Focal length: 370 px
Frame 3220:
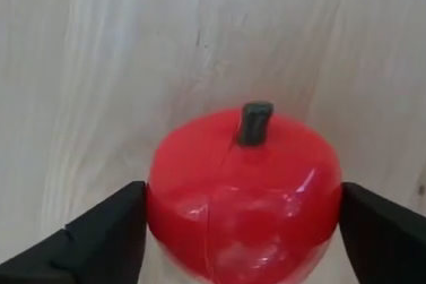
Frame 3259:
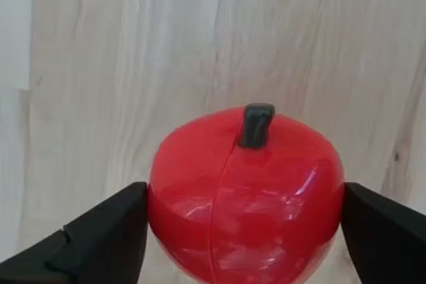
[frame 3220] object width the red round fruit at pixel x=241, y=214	2.1in.
